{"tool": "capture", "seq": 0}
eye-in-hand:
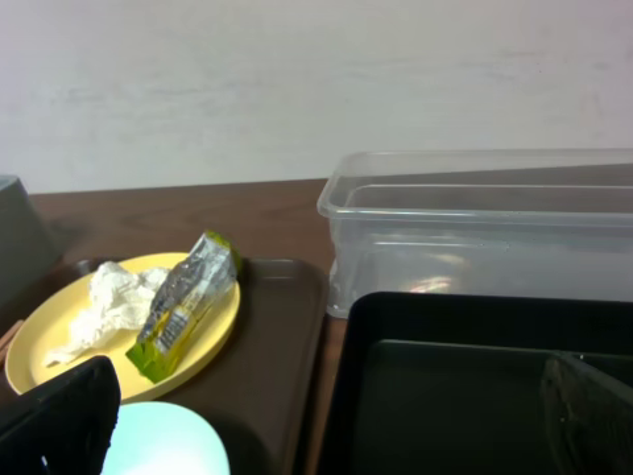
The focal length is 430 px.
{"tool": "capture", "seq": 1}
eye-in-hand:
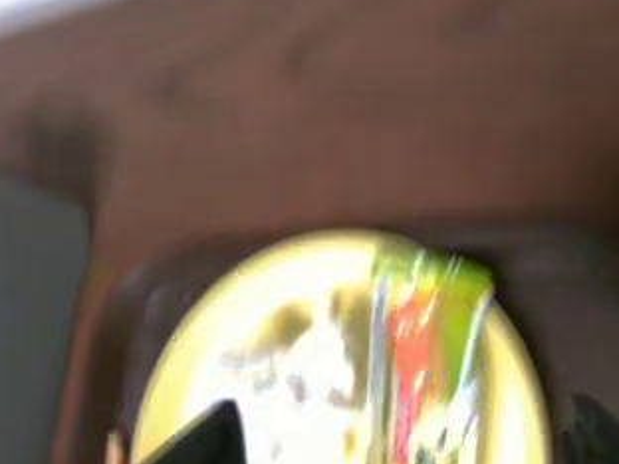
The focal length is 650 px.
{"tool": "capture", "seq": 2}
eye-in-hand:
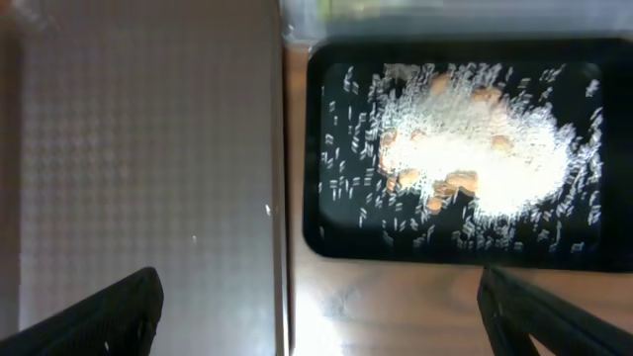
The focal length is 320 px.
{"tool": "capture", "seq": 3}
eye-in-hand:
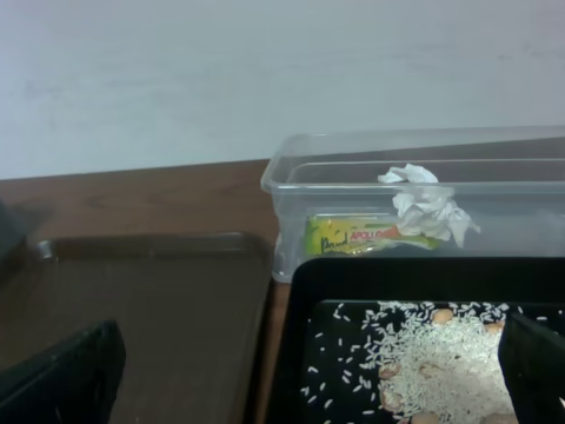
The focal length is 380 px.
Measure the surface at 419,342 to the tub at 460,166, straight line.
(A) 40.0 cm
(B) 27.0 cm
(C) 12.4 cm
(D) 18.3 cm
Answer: D
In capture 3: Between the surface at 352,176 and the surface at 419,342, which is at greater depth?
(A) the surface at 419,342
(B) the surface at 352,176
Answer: B
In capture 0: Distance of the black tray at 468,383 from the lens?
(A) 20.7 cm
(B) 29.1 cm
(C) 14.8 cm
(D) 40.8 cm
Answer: B
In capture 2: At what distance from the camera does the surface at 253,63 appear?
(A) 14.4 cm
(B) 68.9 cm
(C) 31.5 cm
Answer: C
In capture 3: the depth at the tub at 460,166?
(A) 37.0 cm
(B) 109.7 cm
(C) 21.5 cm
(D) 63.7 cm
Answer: A
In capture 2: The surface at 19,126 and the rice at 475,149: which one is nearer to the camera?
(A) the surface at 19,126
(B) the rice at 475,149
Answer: B
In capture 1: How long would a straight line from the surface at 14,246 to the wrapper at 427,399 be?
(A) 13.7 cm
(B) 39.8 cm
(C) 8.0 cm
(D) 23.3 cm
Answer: D
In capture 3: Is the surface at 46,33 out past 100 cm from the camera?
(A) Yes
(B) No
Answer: B
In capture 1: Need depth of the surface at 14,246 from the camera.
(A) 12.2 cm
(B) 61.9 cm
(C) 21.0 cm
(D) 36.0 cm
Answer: D
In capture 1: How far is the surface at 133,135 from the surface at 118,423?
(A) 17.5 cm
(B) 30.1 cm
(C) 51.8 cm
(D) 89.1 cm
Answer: A
